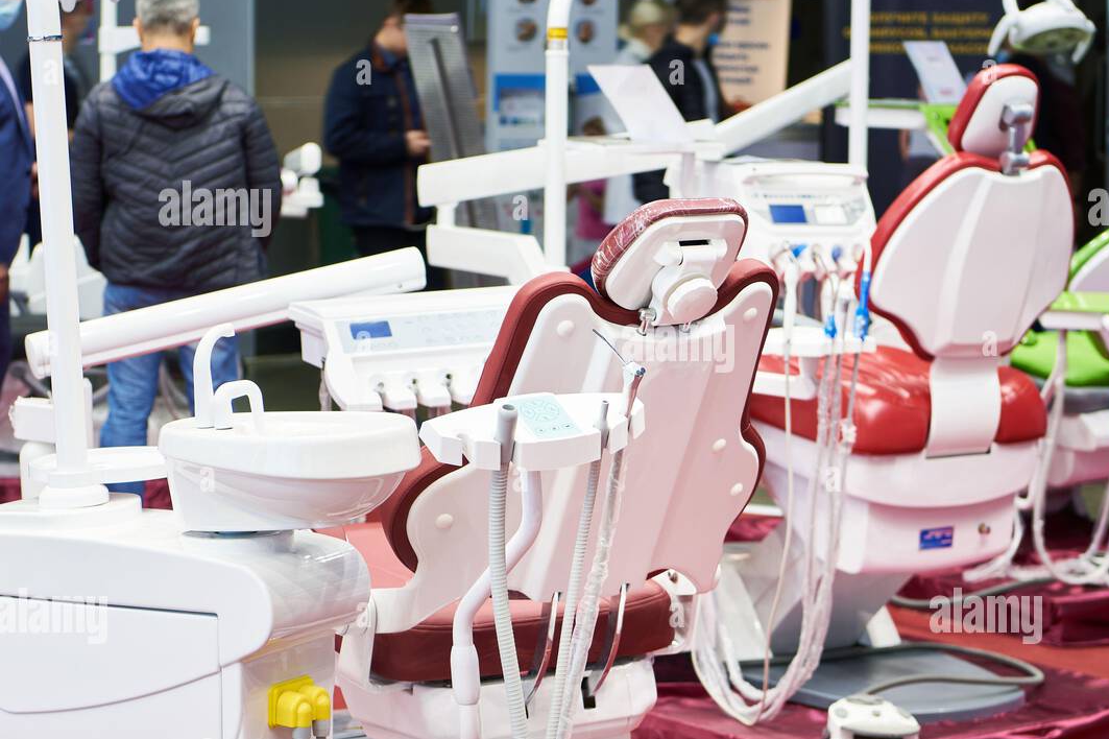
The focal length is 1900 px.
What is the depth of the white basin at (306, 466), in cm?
230.3
